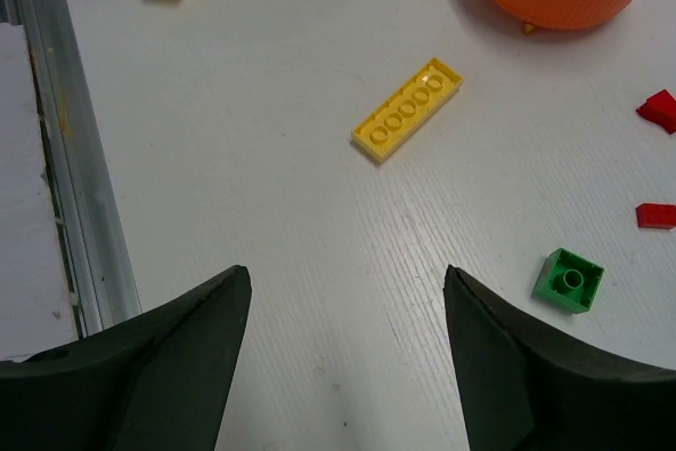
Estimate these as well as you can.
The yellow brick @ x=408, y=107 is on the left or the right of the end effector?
right
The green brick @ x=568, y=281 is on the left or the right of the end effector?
right
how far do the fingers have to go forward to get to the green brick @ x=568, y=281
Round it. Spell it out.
eight centimetres
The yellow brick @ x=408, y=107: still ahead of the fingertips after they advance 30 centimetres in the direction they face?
no
